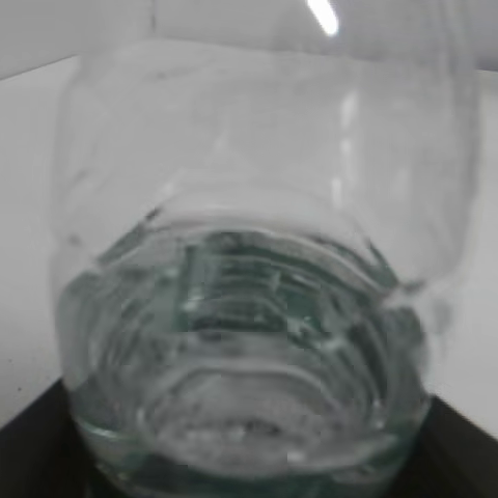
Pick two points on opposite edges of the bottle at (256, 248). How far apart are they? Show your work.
Physical size ~ 20.1 cm
Endpoints: (58, 248), (464, 248)
Apparent size = 464 - 58 = 406 px
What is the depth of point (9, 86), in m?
0.471
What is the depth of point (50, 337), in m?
0.194
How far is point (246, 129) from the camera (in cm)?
39.1
